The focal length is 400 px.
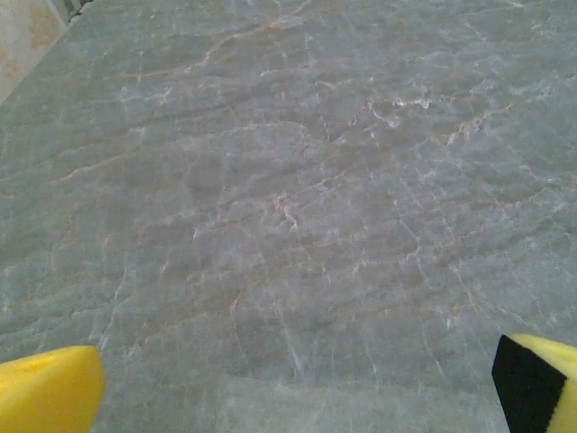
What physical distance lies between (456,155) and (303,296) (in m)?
0.111

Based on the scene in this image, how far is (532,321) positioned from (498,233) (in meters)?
0.041

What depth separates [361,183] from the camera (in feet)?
0.663

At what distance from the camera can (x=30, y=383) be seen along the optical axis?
73mm

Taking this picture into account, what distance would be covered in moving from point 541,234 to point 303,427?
12.8cm

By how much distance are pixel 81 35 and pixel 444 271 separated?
1.167ft

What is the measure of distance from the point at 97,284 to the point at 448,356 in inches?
6.05

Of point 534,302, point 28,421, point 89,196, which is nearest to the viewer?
point 28,421

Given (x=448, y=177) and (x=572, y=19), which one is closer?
(x=448, y=177)

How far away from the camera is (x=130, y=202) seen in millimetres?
214

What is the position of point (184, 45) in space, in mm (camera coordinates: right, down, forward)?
(-82, -135, 311)

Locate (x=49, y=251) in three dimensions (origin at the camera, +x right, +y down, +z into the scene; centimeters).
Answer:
(-12.0, 1.8, 20.1)

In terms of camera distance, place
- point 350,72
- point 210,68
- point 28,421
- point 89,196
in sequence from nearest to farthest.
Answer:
point 28,421 < point 89,196 < point 350,72 < point 210,68

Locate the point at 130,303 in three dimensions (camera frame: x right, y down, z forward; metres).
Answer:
(-0.070, 0.038, 0.177)

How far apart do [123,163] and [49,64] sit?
0.158m

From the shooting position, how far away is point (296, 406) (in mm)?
143

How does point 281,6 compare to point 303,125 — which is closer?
point 303,125

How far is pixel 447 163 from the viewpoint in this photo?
0.667 feet

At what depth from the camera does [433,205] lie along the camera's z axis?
18.8 cm

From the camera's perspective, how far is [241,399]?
14.7cm

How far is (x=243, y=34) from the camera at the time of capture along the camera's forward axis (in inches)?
12.26

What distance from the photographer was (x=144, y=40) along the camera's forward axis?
326 millimetres

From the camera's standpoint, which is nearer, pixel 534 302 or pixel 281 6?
pixel 534 302
